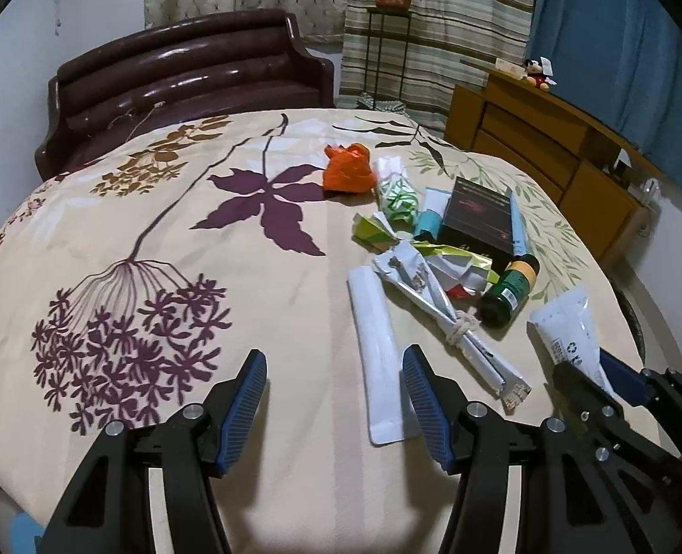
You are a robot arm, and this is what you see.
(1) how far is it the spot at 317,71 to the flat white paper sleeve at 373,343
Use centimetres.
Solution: 190.3 centimetres
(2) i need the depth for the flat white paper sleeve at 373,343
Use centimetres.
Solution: 13.8 centimetres
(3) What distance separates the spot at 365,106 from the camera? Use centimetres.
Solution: 176.2 centimetres
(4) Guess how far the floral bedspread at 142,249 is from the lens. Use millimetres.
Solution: 173 millimetres
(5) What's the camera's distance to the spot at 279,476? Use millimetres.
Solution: 96 millimetres
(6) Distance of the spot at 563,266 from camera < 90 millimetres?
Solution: No
